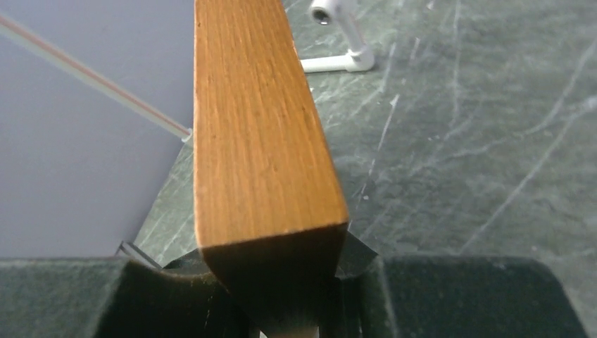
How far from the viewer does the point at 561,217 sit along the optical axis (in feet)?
1.04

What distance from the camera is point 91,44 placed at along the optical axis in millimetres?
602

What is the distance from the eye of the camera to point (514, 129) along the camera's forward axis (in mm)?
375

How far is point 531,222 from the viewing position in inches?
12.97

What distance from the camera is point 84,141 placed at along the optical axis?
0.62m

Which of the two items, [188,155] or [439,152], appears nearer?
[439,152]

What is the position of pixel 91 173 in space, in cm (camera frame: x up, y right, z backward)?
(-1.3, -44.8, -63.9)

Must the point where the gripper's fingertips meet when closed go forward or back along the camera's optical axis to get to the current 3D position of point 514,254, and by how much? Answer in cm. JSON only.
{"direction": "forward", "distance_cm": 17.7}

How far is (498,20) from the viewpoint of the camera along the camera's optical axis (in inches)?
17.55

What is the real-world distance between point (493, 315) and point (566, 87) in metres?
0.46

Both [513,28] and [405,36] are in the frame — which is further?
[405,36]

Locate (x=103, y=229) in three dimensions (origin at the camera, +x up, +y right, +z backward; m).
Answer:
(-0.137, -0.446, -0.675)

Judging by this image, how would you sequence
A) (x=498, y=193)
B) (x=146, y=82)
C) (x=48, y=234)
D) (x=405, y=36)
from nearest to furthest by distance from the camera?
(x=498, y=193) → (x=405, y=36) → (x=48, y=234) → (x=146, y=82)

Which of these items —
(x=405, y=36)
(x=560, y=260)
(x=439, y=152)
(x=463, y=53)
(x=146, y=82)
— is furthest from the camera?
(x=146, y=82)

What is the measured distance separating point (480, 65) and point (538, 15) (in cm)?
9.8

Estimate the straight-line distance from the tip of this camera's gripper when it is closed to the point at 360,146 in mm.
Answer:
351

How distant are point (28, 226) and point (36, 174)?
0.331 feet

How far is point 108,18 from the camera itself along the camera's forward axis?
616mm

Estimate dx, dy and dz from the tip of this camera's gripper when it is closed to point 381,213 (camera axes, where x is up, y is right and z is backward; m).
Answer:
(-0.045, 0.113, -0.272)

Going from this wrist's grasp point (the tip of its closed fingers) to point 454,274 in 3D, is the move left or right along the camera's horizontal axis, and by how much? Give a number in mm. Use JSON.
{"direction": "right", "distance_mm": 22}

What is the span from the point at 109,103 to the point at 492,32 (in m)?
0.72

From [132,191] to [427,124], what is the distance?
648mm

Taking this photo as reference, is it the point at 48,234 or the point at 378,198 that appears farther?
the point at 48,234

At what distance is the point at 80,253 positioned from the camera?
25.55 inches

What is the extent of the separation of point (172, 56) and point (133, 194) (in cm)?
34.0

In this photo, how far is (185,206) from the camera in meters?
0.66

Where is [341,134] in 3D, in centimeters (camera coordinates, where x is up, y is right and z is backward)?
(5.5, 6.3, -51.2)
